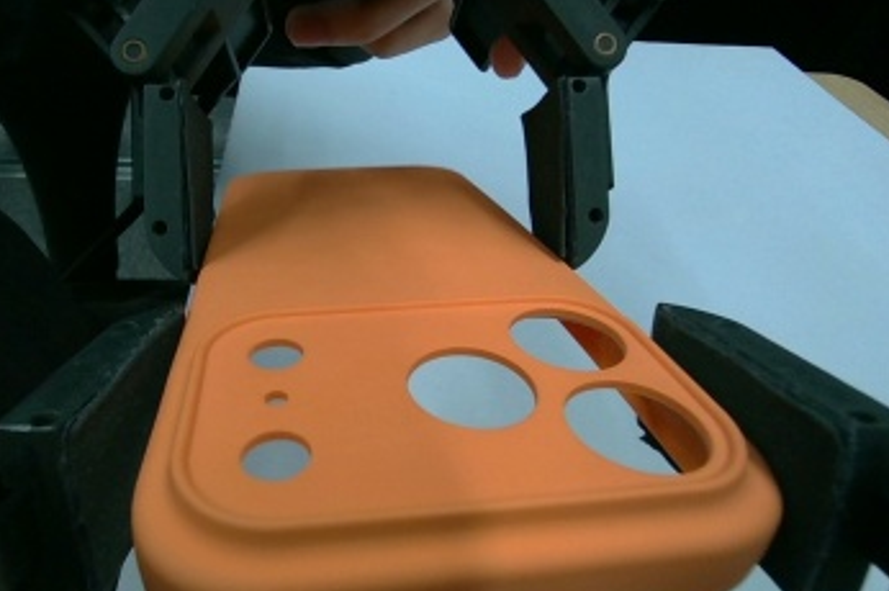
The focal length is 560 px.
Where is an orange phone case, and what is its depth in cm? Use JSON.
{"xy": [376, 273], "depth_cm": 9.7}
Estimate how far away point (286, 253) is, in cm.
10.5
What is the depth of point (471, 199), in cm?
14.5
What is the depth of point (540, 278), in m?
0.096
